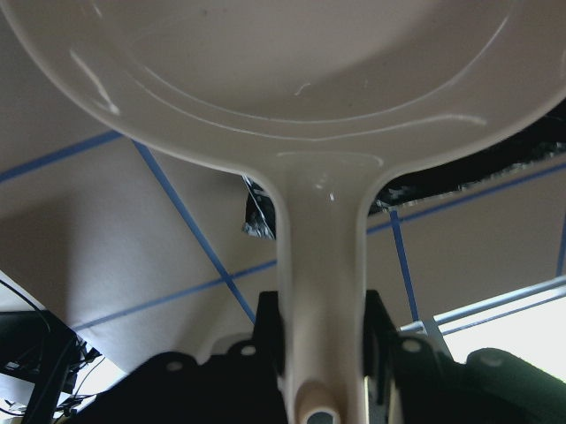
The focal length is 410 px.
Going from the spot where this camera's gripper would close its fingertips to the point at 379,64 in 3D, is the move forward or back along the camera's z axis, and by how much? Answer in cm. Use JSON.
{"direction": "forward", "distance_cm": 2.9}

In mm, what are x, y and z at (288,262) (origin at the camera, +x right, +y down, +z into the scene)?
(0, 17, 139)

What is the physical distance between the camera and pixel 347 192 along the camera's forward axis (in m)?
0.144

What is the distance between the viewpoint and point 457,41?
184mm

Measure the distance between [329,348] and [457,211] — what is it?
1.753ft

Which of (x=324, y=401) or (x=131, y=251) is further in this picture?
(x=131, y=251)

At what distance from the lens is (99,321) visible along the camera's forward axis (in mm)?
640

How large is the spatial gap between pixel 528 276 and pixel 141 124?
2.651 ft

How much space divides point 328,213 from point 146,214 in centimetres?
42.9

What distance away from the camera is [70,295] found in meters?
0.599

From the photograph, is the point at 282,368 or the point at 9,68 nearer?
the point at 282,368

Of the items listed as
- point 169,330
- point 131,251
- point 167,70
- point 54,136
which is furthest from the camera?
point 169,330

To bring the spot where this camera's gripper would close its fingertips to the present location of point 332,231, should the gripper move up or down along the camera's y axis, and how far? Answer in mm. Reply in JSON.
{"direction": "up", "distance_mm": 32}

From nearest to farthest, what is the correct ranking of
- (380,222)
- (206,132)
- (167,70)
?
(206,132) < (167,70) < (380,222)

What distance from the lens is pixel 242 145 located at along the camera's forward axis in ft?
0.520

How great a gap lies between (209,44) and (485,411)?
0.558 ft

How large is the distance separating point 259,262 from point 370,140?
475 millimetres

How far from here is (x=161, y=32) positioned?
0.588 feet

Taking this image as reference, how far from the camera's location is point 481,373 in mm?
100

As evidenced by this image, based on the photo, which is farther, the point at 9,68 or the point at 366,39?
the point at 9,68

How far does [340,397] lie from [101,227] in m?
0.471

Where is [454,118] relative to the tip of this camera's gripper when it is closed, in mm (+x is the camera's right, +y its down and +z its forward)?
(53, -75, 2)

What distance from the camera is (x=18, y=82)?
40.0cm

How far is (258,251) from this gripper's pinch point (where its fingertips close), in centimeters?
44.7

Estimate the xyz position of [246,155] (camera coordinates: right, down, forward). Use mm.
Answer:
(-16, -20, 149)

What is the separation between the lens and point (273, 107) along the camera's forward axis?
0.190 metres

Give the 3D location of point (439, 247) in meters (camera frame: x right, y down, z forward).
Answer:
(0.238, 0.059, 0.662)
